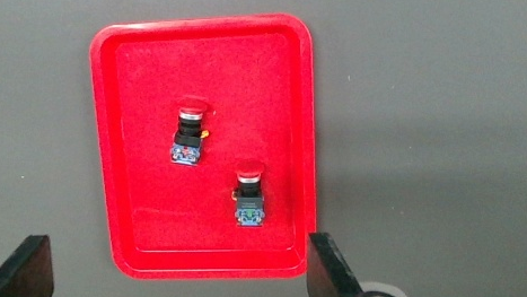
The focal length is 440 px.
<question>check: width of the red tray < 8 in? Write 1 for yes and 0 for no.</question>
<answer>0</answer>
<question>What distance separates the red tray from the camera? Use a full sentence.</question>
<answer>The red tray appears at a camera distance of 21.2 in.</answer>
